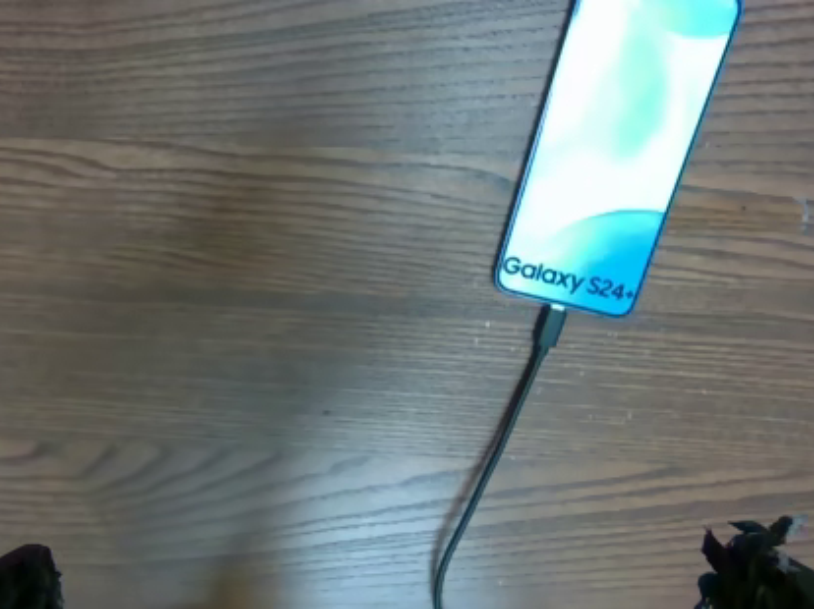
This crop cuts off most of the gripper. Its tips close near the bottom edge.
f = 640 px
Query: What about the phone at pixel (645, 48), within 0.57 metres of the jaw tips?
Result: Yep.
